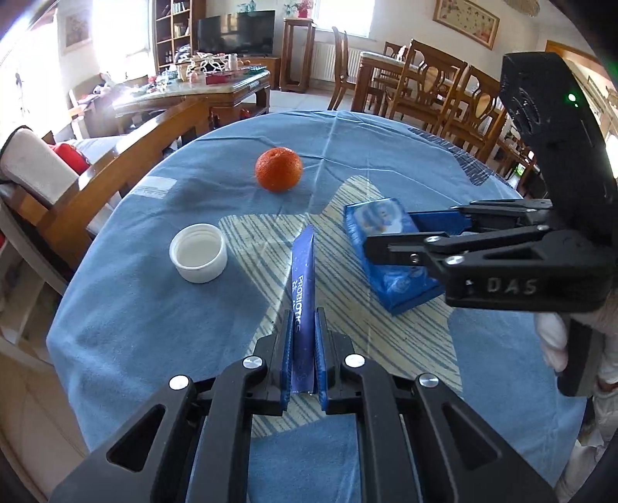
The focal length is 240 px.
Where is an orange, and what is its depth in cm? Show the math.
Location: (279, 169)
Edge pixels: (257, 182), (300, 157)
Size in the image = √((300 - 257)² + (182 - 157)²) = 50 px
Actual size ≈ 4.0 cm
Depth = focal length × actual size / size in the image = 240 × 4.0 / 50 = 19.2 cm
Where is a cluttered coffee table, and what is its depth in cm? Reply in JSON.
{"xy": [201, 85], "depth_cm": 135.0}
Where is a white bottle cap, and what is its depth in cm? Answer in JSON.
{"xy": [198, 252], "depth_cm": 14.1}
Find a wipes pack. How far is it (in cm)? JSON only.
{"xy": [381, 220], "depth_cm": 15.7}
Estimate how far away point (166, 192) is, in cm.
17.8
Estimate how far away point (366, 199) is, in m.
0.206
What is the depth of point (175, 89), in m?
1.327
